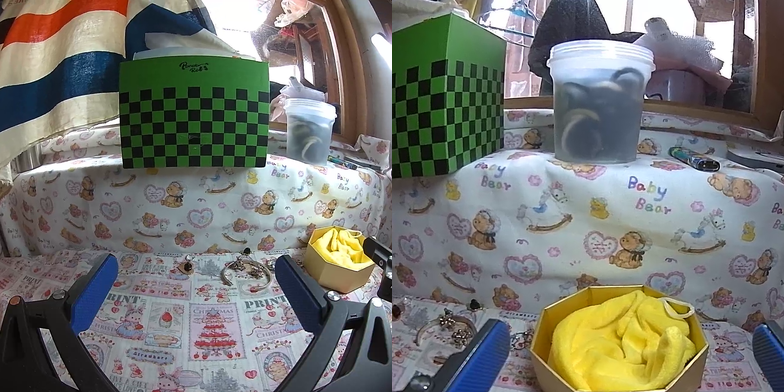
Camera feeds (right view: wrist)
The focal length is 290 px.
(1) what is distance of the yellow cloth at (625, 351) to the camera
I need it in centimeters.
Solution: 18.0
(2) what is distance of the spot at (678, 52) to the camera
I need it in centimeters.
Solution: 37.0
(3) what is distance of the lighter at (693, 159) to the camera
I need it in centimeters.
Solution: 24.4
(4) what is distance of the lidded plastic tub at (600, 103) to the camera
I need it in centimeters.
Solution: 22.6
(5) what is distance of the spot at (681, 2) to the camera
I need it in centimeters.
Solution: 124.5
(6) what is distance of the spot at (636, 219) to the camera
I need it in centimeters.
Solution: 22.6
